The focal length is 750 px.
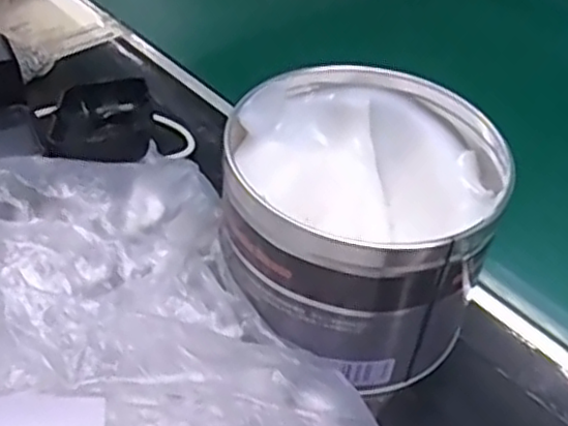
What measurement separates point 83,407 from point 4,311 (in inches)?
2.12

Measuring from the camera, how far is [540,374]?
0.370 meters

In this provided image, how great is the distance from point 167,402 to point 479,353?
0.584 feet

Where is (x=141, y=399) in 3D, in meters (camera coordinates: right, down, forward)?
(-0.050, 0.066, 0.265)

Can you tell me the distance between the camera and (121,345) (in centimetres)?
27.2

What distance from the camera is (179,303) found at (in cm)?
31.5

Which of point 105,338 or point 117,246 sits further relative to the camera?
point 117,246

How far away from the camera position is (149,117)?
45.4 cm

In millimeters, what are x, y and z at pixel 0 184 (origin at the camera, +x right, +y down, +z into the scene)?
(-127, -13, 336)

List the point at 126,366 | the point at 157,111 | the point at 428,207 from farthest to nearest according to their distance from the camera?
the point at 157,111 → the point at 428,207 → the point at 126,366

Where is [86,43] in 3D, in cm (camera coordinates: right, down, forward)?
(-14.5, -12.4, 54.9)

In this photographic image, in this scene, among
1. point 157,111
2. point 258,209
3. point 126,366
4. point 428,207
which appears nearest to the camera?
point 126,366

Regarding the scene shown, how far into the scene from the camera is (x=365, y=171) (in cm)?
37.4

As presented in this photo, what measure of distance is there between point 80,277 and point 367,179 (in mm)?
147

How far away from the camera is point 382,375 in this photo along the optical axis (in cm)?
34.6

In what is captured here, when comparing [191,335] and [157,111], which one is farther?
[157,111]

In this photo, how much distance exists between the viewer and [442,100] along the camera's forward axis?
1.207 ft

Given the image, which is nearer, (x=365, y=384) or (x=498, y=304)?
(x=365, y=384)

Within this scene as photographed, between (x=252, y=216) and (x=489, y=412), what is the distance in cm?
14.8

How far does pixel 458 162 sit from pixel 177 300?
0.495 feet

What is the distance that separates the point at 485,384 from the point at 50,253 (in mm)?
214

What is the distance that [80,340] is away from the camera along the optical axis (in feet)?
0.889

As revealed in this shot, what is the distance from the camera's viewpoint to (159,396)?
267 millimetres
